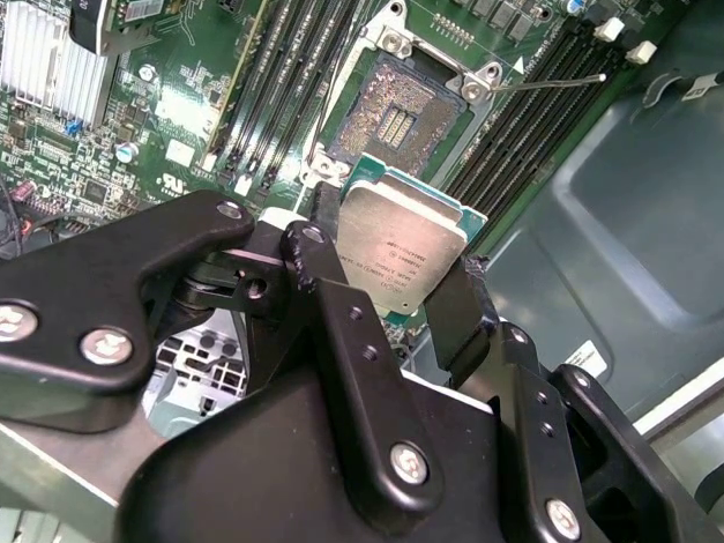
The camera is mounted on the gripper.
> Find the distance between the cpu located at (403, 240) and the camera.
14.9 centimeters
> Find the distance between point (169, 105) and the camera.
23.2 centimeters
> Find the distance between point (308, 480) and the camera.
6.2 centimeters
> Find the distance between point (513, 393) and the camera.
9.6 centimeters
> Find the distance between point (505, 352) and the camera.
11.3 centimeters
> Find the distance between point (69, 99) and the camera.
22.3 centimeters
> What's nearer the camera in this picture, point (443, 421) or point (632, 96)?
point (443, 421)
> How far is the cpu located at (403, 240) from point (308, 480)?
9.8 centimeters
